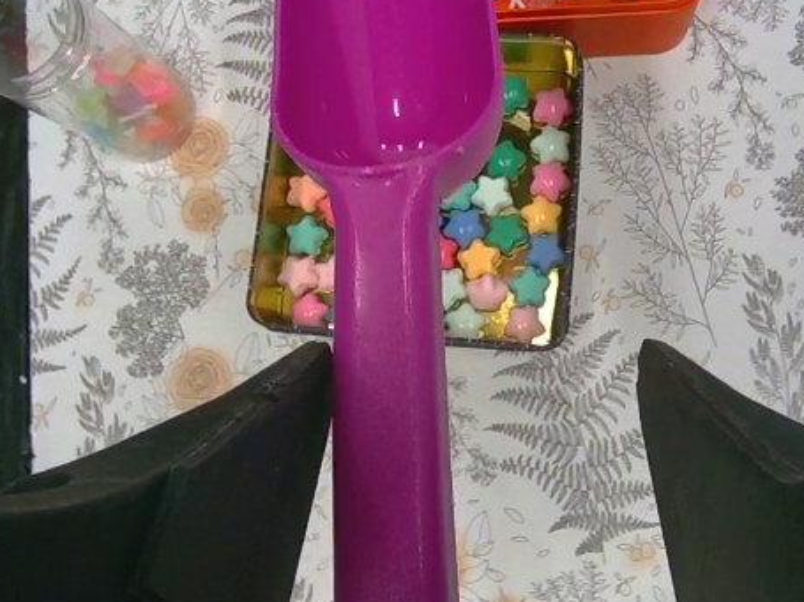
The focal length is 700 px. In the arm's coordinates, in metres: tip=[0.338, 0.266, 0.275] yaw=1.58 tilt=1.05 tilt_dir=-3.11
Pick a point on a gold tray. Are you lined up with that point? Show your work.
Gold tray: at (548, 62)
Spot straight below the gripper: (514, 382)
Error right in the image ≈ 0.023 m
Error up in the image ≈ 0.185 m
Image right, in the arm's axes = (cos(yaw), sin(yaw)) = (cos(1.58), sin(1.58)) = (-0.009, 1.000)
Image up, in the arm's axes = (-sin(yaw), cos(yaw)) = (-1.000, -0.009)
Move = error right × image right + error up × image up = 0.023 × (-0.009, 1.000) + 0.185 × (-1.000, -0.009) = (-0.185, 0.021) m
New position = tip + move = (0.338, 0.266) + (-0.185, 0.021) = (0.153, 0.287) m
Length of the move = √((-0.185)² + 0.021²) = 0.186 m
Lined up (within 0.02 m)? 0.186 ≥ 0.02, so no
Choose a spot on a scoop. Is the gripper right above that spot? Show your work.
Scoop: at (387, 83)
Spot straight below the gripper: (514, 382)
Error right in the image ≈ -0.030 m
Error up in the image ≈ 0.081 m
Image right, in the arm's axes = (cos(yaw), sin(yaw)) = (cos(1.58), sin(1.58)) = (-0.009, 1.000)
Image up, in the arm's axes = (-sin(yaw), cos(yaw)) = (-1.000, -0.009)
Move = error right × image right + error up × image up = -0.030 × (-0.009, 1.000) + 0.081 × (-1.000, -0.009) = (-0.081, -0.031) m
New position = tip + move = (0.338, 0.266) + (-0.081, -0.031) = (0.257, 0.235) m
Length of the move = √((-0.081)² + (-0.031)²) = 0.087 m
Lined up (within 0.02 m)? 0.087 ≥ 0.02, so no
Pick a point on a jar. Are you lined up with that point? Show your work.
Jar: at (25, 32)
Spot straight below the gripper: (514, 382)
Error right in the image ≈ -0.235 m
Error up in the image ≈ 0.167 m
Image right, in the arm's axes = (cos(yaw), sin(yaw)) = (cos(1.58), sin(1.58)) = (-0.009, 1.000)
Image up, in the arm's axes = (-sin(yaw), cos(yaw)) = (-1.000, -0.009)
Move = error right × image right + error up × image up = -0.235 × (-0.009, 1.000) + 0.167 × (-1.000, -0.009) = (-0.165, -0.237) m
New position = tip + move = (0.338, 0.266) + (-0.165, -0.237) = (0.173, 0.029) m
Length of the move = √((-0.165)² + (-0.237)²) = 0.289 m
Lined up (within 0.02 m)? 0.289 ≥ 0.02, so no
